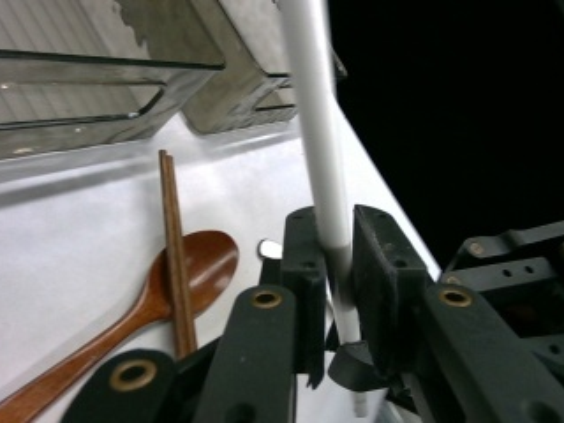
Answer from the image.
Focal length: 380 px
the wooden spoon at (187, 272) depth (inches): 8.3
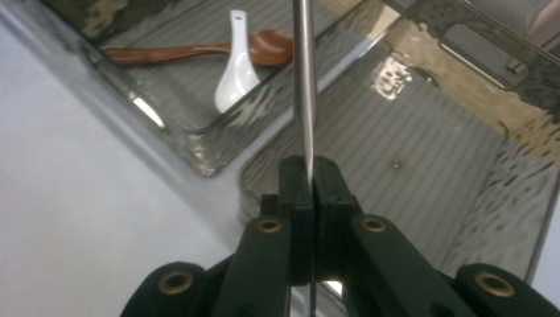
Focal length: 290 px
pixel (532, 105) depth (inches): 10.5
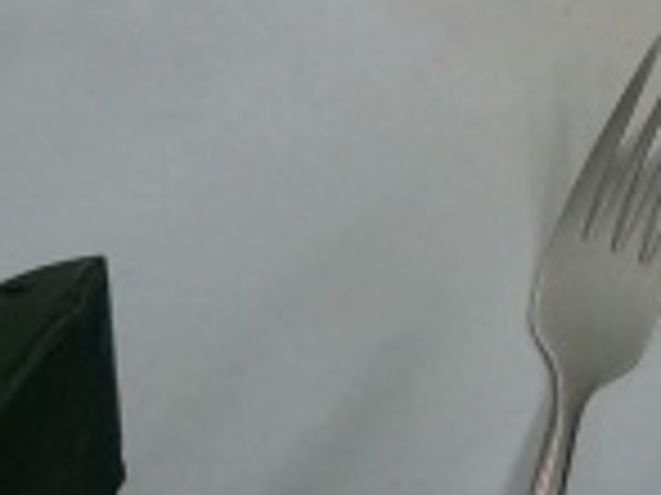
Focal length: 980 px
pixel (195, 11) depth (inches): 7.8
